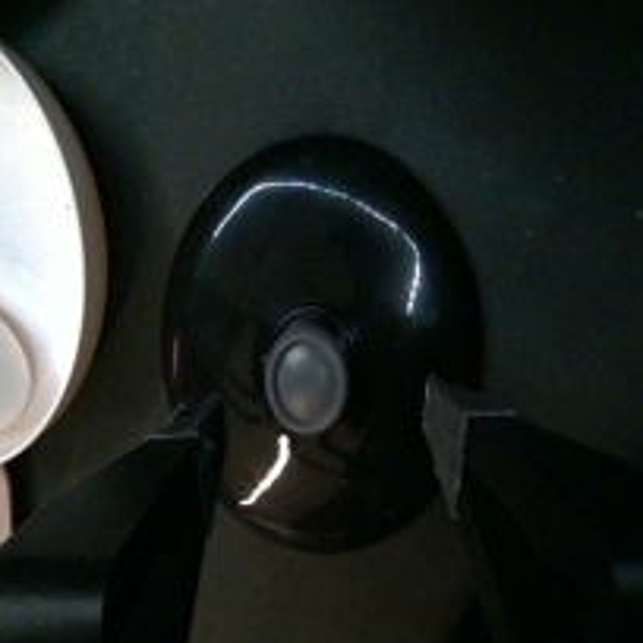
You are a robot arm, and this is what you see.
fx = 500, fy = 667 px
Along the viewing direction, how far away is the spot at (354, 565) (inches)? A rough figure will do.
approx. 7 inches
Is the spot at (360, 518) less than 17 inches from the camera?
yep
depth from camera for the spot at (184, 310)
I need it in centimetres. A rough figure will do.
approx. 17 centimetres
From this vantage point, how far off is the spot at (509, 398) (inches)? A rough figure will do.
approx. 7 inches
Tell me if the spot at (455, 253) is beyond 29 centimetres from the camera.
nope
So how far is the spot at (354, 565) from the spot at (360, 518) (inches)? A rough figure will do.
approx. 1 inch
